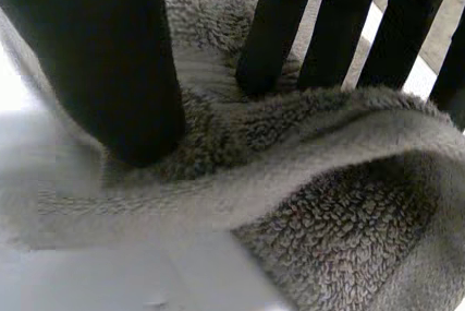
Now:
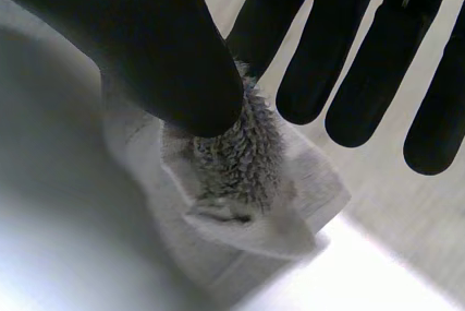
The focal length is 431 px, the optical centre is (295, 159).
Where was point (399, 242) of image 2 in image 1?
out of view
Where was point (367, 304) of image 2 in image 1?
out of view
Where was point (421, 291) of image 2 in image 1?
out of view
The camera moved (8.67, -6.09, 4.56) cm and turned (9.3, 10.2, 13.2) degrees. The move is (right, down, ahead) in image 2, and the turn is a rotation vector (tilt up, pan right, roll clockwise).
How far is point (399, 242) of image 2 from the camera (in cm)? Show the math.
Same point in image 1: out of view, so can't triangulate
Depth by eye ≈ 53.5 cm
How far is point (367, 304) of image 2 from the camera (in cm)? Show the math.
Same point in image 1: out of view, so can't triangulate
Depth by eye ≈ 39.1 cm
